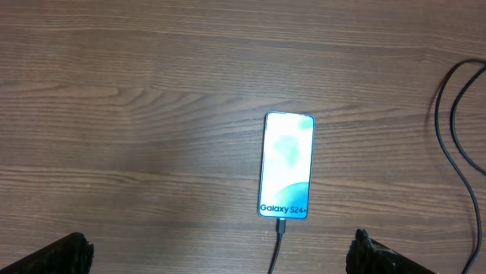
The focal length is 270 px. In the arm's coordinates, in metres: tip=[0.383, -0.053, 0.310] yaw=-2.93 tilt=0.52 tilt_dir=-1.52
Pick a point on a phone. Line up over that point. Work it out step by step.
Phone: at (288, 135)
Where the gripper would land: (202, 185)
Error right in the picture ≈ 0.127 m
Error up in the picture ≈ 0.077 m
Picture right, in the arm's axes = (cos(yaw), sin(yaw)) = (cos(-2.93), sin(-2.93)) = (-0.978, -0.210)
Picture up, in the arm's axes = (-sin(yaw), cos(yaw)) = (0.210, -0.978)
Move = error right × picture right + error up × picture up = 0.127 × (-0.978, -0.210) + 0.077 × (0.210, -0.978) = (-0.108, -0.102) m
Goal = tip + move = (0.383, -0.053) + (-0.108, -0.102) = (0.275, -0.155) m
Distance to move = √((-0.108)² + (-0.102)²) = 0.149 m
Lined up before the move (within 0.02 m)? 0.149 ≥ 0.02, so no
